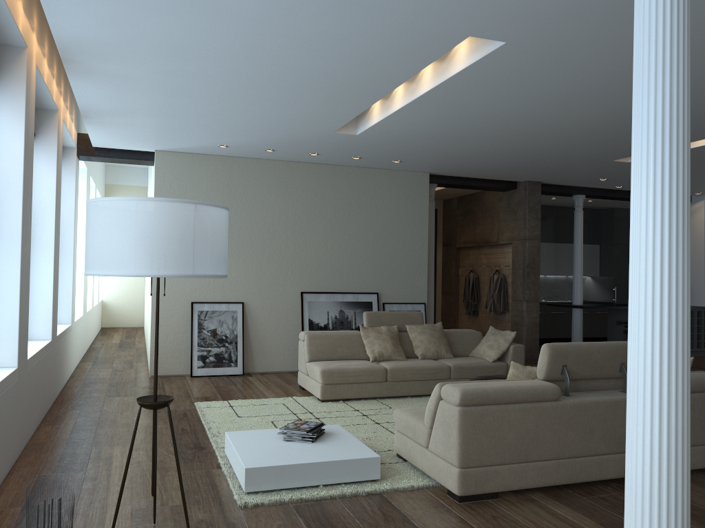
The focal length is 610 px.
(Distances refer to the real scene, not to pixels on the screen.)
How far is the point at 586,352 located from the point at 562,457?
0.75 meters

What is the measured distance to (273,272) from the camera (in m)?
8.58

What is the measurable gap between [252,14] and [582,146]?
4907 millimetres

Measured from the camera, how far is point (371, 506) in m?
3.66

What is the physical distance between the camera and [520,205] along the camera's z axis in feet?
33.3

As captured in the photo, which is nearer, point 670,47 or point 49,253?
point 670,47

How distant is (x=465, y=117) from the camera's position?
6127 millimetres

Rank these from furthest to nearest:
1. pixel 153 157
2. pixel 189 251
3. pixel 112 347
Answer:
1. pixel 112 347
2. pixel 153 157
3. pixel 189 251

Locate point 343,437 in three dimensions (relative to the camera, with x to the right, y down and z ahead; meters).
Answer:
(-0.07, 1.28, 4.50)

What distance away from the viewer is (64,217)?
7965 mm

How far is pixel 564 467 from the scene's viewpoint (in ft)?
13.0

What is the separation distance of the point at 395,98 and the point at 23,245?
3.52m

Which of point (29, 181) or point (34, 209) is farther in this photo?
point (34, 209)

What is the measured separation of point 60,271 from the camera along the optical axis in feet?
26.1

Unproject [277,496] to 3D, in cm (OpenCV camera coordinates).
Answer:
(-46, 142, 374)

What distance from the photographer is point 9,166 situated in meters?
4.38

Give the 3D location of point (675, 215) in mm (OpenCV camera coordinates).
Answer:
(956, -144, 1809)

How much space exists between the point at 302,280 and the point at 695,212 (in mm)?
7756

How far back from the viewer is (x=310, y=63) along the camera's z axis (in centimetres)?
466

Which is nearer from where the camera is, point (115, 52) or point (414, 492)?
point (414, 492)

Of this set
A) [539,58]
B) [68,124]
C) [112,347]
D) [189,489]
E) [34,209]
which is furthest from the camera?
[112,347]

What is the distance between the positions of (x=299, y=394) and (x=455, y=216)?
6369 mm

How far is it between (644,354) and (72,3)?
3.67 meters
